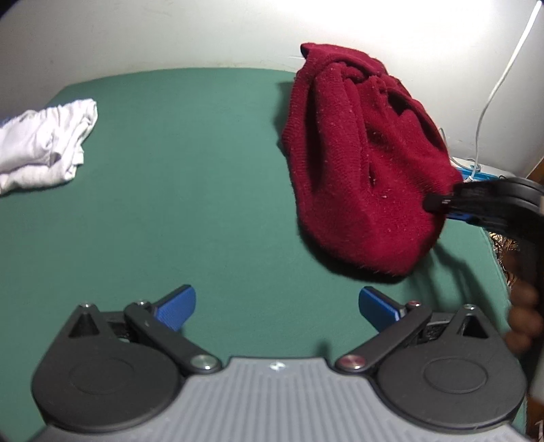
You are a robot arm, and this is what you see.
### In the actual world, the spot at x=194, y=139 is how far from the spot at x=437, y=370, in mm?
311 mm

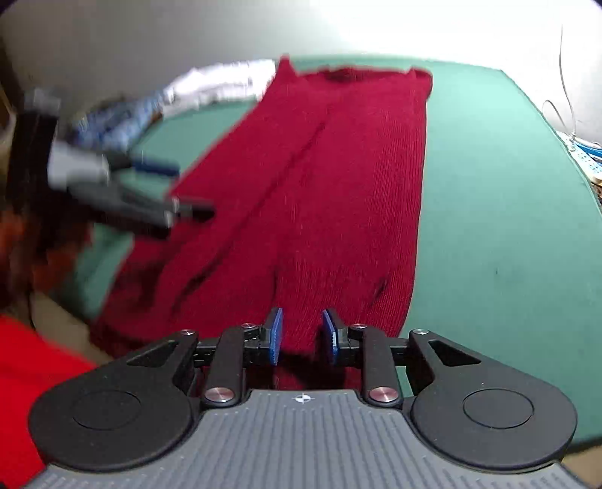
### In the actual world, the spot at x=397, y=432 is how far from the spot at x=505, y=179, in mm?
303 mm

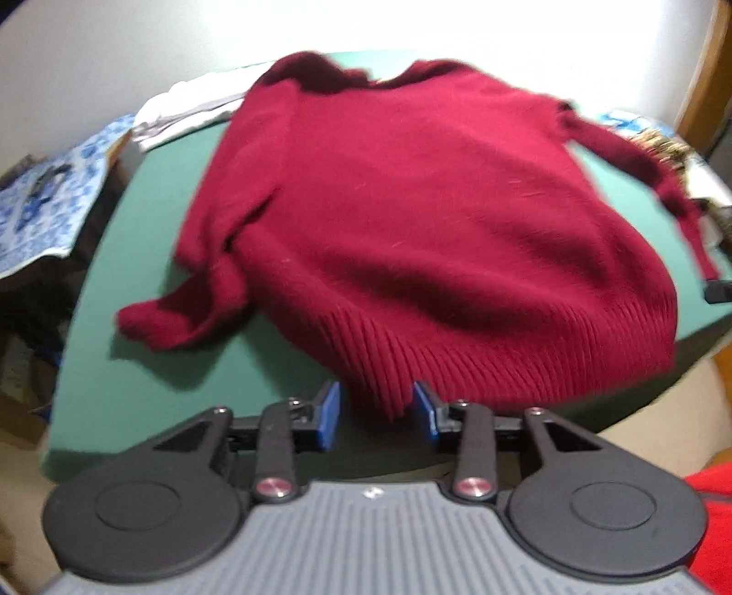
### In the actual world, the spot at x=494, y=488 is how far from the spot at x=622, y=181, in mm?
541 mm

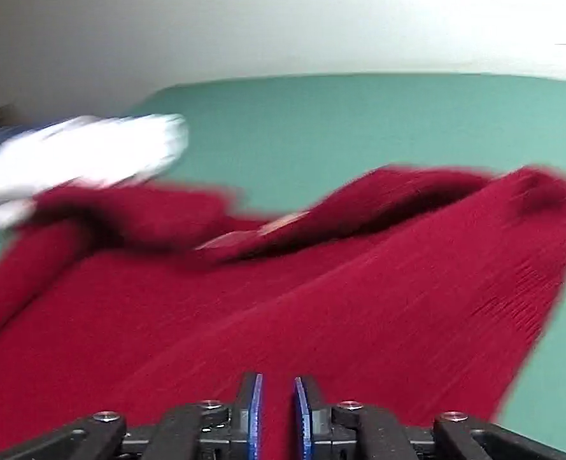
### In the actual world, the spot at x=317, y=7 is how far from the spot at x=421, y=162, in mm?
231 mm

